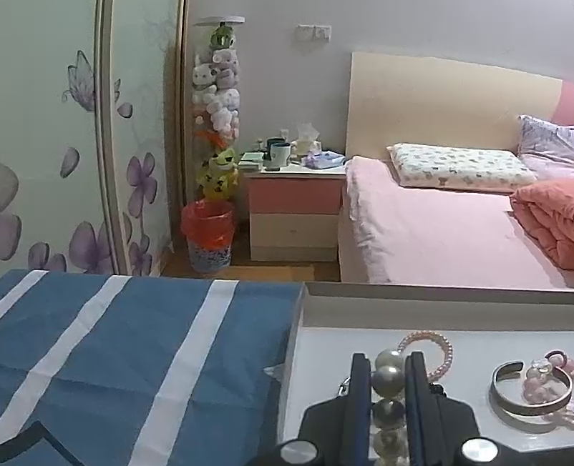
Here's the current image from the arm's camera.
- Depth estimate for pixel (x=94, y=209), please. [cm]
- In camera coordinates, pixel (x=94, y=209) has a depth of 145.4cm.
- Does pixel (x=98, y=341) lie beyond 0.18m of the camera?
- yes
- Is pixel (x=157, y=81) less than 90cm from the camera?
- no
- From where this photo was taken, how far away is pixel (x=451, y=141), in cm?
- From the lens, pixel (x=451, y=141) is about 215.2cm away.
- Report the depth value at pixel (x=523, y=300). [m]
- The range from the camera to pixel (x=523, y=300) is 0.388m.
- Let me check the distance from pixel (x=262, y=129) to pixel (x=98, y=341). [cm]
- The Euclidean distance from pixel (x=262, y=129) to pixel (x=98, y=341) measures 201.1cm.
